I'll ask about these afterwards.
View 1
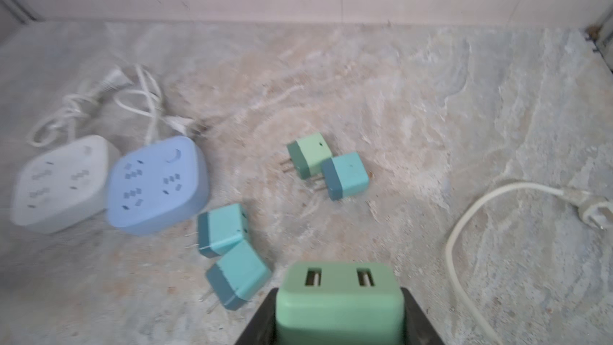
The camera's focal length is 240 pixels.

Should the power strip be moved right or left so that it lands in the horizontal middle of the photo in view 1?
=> right
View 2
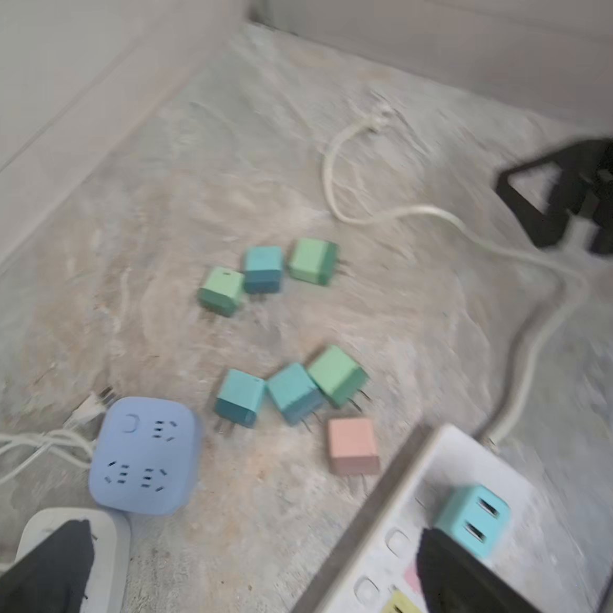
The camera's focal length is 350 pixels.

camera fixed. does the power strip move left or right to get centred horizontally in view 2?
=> left
